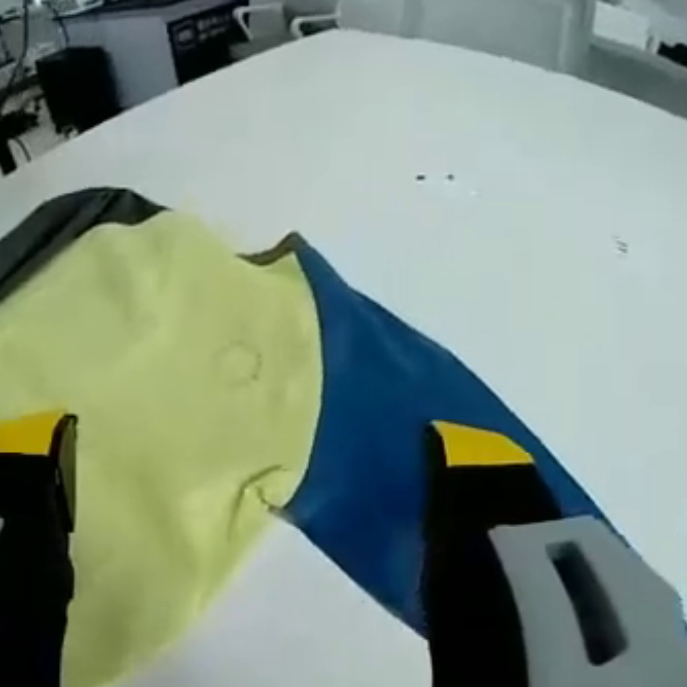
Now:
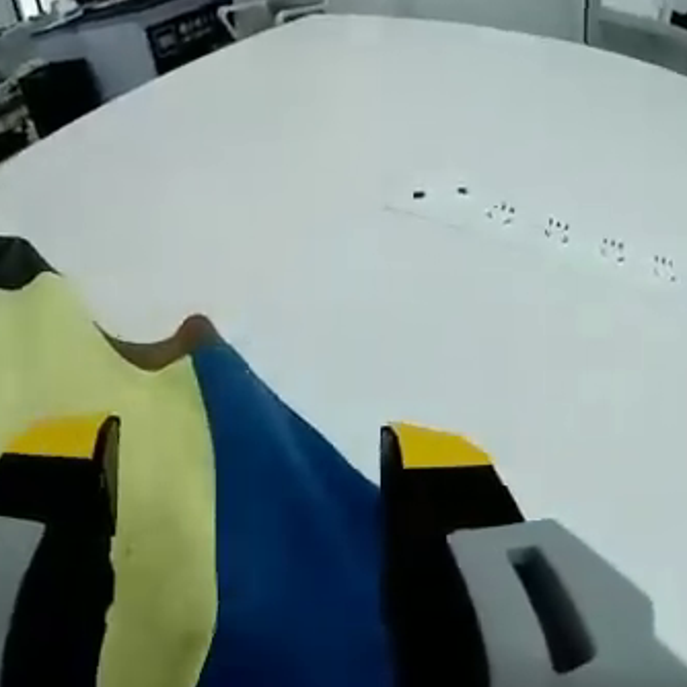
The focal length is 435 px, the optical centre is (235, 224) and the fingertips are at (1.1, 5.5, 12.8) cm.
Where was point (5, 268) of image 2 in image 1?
[122, 209]
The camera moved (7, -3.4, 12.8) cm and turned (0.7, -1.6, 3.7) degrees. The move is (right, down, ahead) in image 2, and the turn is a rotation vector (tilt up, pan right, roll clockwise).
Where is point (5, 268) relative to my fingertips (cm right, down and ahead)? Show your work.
Same point in image 1: (122, 209)
Lens distortion: too large to triangulate
Estimated depth ≈ 29.3 cm
Right of the camera ≈ -17.3 cm
Down from the camera ≈ 3.3 cm
From the fingertips = (right, down, depth) - fingertips = (-17.3, 3.3, 29.3) - (1.1, 5.5, 12.8) = (-18.4, -2.2, 16.5) cm
Between the fingers? no
